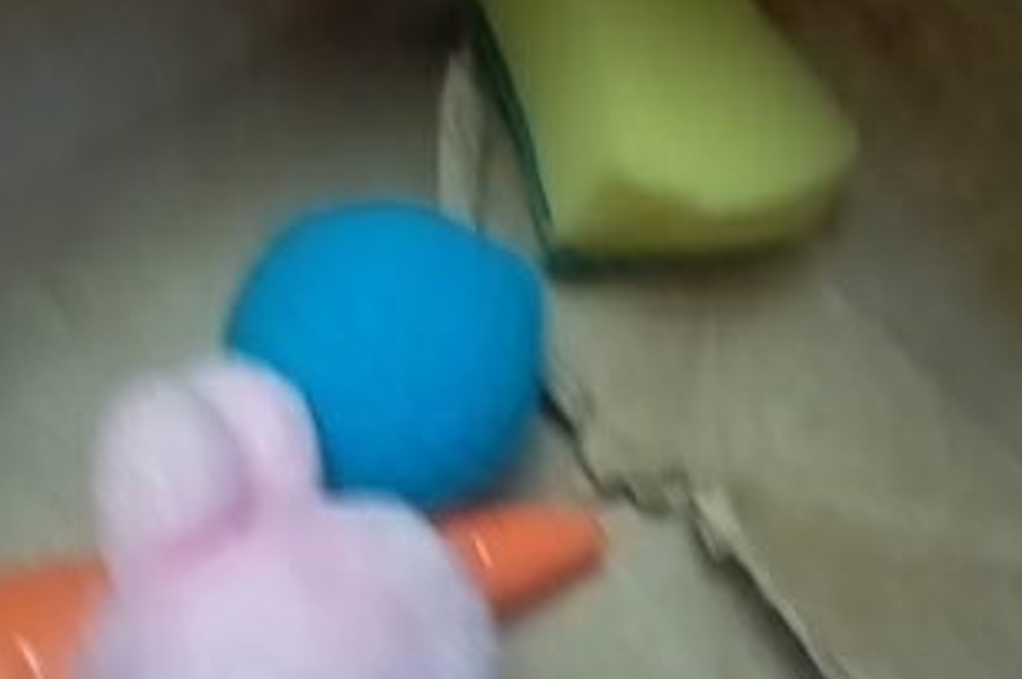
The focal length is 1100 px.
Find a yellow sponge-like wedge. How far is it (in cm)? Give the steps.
Position in the image: (677, 124)
Endpoints: (505, 104), (764, 18)
Span in the image = √((764 - 505)² + (104 - 18)²) = 273 px
Real span ≈ 3.7 cm
Distance from the camera = focal length × real span / span in the image = 1100 × 3.7 / 273 = 14.9 cm
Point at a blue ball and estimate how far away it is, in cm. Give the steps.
Position in the image: (394, 314)
Endpoints: (245, 279), (528, 421)
Span in the image = √((528 - 245)² + (421 - 279)²) = 317 px
Real span ≈ 3.8 cm
Distance from the camera = focal length × real span / span in the image = 1100 × 3.8 / 317 = 13.2 cm
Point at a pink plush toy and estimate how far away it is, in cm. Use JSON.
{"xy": [284, 674], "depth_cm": 9.7}
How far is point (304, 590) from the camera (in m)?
0.102
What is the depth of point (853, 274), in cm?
17.6
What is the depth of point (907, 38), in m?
0.159
